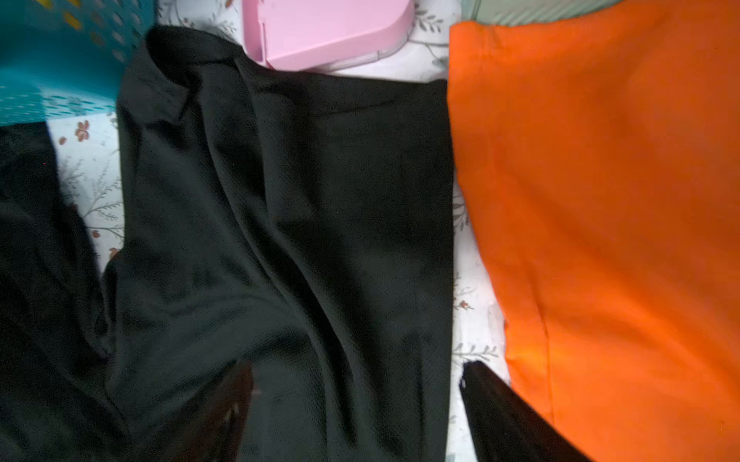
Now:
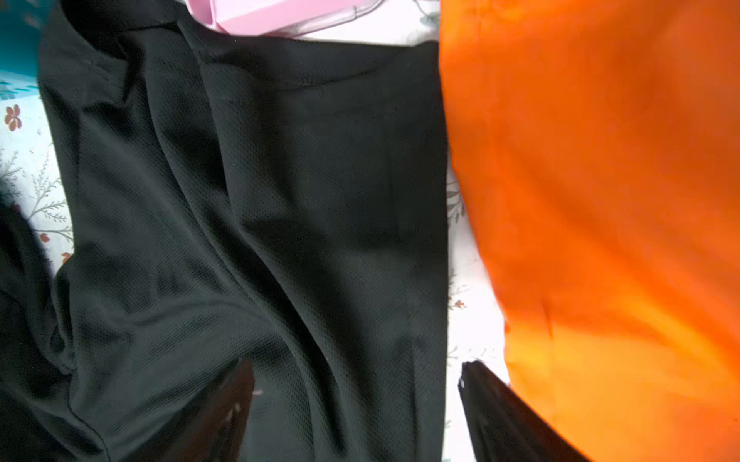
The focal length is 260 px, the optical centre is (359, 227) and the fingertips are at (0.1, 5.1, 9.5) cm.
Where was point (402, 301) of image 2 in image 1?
[411, 299]
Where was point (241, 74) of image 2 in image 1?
[283, 101]
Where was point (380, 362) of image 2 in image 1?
[390, 355]
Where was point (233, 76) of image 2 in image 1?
[277, 103]
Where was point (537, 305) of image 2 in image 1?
[533, 306]
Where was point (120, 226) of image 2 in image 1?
[166, 225]
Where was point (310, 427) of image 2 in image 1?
[325, 413]
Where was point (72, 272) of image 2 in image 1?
[120, 265]
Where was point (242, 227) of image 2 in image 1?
[276, 227]
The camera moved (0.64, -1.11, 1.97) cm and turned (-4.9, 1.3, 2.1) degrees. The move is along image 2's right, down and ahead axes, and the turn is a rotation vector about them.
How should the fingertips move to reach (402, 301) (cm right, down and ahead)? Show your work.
In image 1: (411, 299)
Lens distortion: small
With the camera's turn undone = (411, 299) rotated by (4.9, -1.3, -2.1) degrees = (406, 274)
Disparity in y = 274 - 301 = -27 px
Pixels from centre = 274 - 227 = 47 px
Depth = (focal length × move down - pixels from centre × move ahead) / disparity = (260 × (-1.11) - 47 × 1.97) / (-27) = (-288.6 - 92.59) / (-27) = -381.19 / (-27) = 14.1 cm
Right of the camera ≈ 2.3 cm
Down from the camera ≈ 3.8 cm
Offset = (right, down, depth) - fingertips = (2.3, 3.8, 14.1) - (0.1, 5.1, 9.5) = (2.2, -1.3, 4.6) cm
If I closed now, would that point be between the fingertips? no
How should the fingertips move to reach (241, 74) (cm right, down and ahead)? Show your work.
In image 1: (283, 101)
Lens distortion: small
With the camera's turn undone = (283, 101) rotated by (4.9, -1.3, -2.1) degrees = (268, 74)
Disparity in x = 268 - 241 = 27 px
Pixels from centre = 268 - 359 = -91 px
Depth = (focal length × move right - pixels from centre × move ahead) / disparity = (260 × 0.64 - (-91) × 1.97) / 27 = (166.4 - (-179.27)) / 27 = 345.67 / 27 = 12.8 cm
Right of the camera ≈ -5.8 cm
Down from the camera ≈ -7.0 cm
Offset = (right, down, depth) - fingertips = (-5.8, -7.0, 12.8) - (0.1, 5.1, 9.5) = (-5.9, -12.1, 3.3) cm
If I closed now, would that point be between the fingertips? no
